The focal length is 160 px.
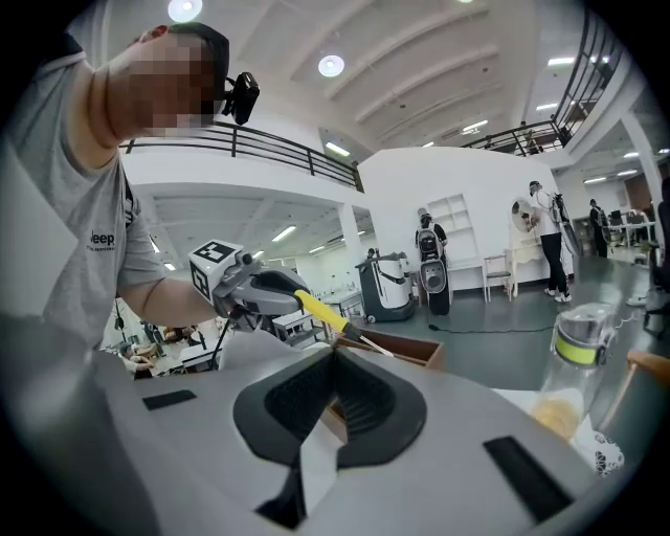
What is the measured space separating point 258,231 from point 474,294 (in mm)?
5110

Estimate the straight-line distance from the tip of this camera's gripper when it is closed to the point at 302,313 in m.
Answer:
2.174

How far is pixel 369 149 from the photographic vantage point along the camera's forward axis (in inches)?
178.15

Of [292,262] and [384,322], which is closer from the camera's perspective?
[384,322]

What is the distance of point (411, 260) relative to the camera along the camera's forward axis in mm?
3124

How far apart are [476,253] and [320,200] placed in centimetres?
297.7

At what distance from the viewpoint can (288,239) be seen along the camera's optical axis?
519.6cm

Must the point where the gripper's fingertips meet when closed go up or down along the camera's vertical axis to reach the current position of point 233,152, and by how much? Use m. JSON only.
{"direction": "up", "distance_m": 1.718}

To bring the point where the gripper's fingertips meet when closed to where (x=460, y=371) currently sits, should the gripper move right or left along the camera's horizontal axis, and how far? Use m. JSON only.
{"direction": "right", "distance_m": 0.983}

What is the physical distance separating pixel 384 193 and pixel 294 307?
3.754 metres

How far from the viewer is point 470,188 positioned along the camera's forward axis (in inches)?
83.34

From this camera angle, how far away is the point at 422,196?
273.9 cm

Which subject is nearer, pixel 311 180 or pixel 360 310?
pixel 311 180

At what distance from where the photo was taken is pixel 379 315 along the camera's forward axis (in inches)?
95.41

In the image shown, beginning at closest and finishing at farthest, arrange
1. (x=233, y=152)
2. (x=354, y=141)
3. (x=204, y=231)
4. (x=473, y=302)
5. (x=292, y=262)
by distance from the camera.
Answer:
(x=233, y=152), (x=473, y=302), (x=204, y=231), (x=354, y=141), (x=292, y=262)

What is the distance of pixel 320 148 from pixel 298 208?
1.659m

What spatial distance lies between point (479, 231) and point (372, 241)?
4.102m

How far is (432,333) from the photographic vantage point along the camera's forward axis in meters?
1.643

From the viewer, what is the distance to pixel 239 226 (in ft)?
10.811

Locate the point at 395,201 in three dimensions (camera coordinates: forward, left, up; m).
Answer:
(3.162, -1.255, 1.472)

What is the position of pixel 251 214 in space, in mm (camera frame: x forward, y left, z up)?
(2949, 1773, 1147)

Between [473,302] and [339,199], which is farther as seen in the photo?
[339,199]

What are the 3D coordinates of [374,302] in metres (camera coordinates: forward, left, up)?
(2.470, -0.593, -0.526)

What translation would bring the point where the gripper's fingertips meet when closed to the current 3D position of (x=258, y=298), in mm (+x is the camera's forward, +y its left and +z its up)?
(78, 93, 16)

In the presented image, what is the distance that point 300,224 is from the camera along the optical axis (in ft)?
14.040

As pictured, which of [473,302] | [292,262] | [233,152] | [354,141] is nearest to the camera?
[233,152]

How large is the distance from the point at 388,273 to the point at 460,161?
2.527 m
